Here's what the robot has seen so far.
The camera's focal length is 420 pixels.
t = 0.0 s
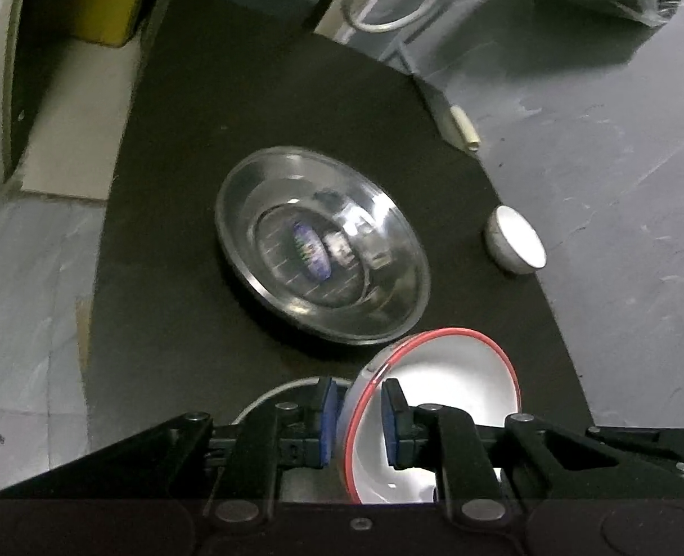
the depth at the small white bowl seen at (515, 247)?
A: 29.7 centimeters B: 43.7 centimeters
B

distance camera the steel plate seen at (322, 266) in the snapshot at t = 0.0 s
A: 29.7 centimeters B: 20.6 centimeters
A

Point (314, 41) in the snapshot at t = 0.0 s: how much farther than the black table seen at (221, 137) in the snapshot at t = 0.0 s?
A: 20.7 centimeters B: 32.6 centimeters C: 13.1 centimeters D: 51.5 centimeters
A

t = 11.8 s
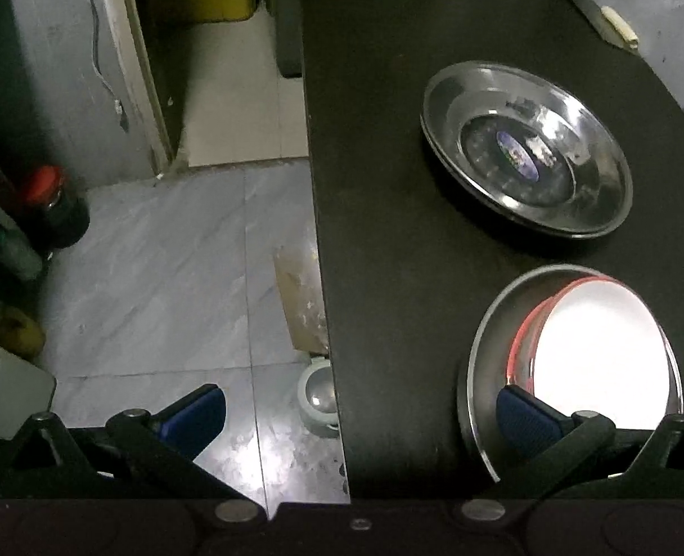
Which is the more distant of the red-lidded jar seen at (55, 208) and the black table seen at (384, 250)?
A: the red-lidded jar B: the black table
A

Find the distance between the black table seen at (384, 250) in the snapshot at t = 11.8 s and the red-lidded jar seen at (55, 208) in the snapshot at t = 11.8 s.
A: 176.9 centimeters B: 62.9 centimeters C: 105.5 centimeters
C

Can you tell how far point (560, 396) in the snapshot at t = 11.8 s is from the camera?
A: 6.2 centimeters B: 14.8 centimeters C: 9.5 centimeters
B

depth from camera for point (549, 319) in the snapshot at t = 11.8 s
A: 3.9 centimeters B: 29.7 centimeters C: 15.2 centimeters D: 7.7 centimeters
C

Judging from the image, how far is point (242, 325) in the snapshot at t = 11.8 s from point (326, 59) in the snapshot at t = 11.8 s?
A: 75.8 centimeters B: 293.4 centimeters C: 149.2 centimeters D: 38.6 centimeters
A

